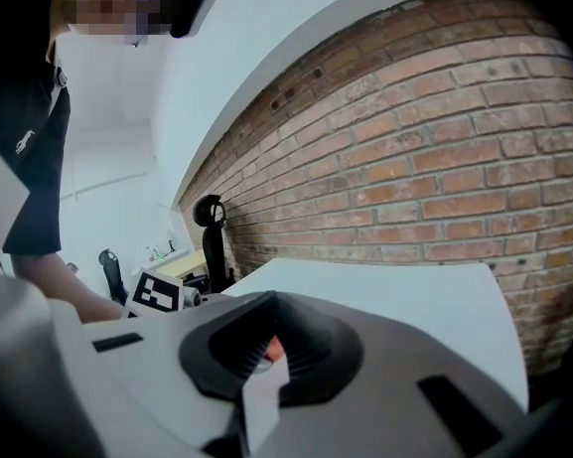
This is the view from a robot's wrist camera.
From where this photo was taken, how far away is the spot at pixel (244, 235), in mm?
Looks like 882 millimetres.
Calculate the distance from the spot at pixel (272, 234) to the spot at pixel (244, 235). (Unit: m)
The distance is about 0.256 metres.
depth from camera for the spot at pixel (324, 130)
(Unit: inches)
Roughly 15.2 inches from the viewpoint.
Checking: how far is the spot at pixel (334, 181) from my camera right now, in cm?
Close to 42.9 centimetres.
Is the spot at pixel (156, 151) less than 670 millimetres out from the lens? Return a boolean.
False
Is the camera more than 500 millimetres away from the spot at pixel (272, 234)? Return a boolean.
True
